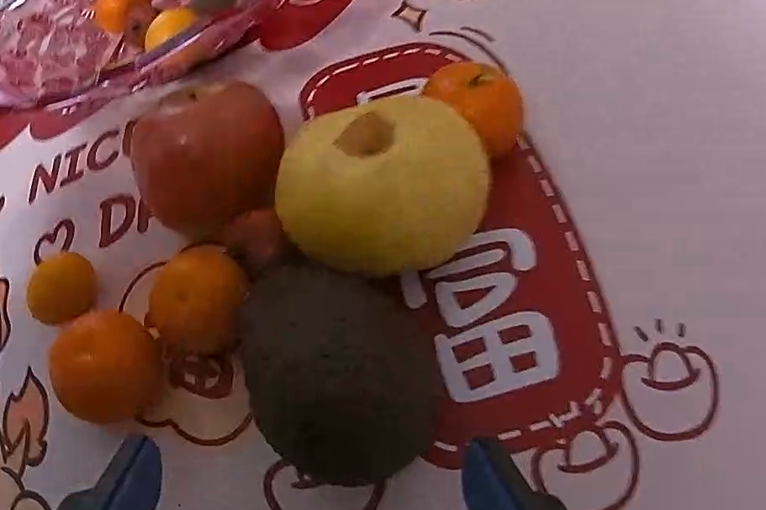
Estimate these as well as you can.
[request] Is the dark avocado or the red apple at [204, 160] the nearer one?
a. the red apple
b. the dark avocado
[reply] b
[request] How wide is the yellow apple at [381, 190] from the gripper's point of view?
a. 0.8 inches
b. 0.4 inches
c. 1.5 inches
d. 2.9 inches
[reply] d
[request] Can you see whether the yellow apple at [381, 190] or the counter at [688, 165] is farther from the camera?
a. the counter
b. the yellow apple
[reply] a
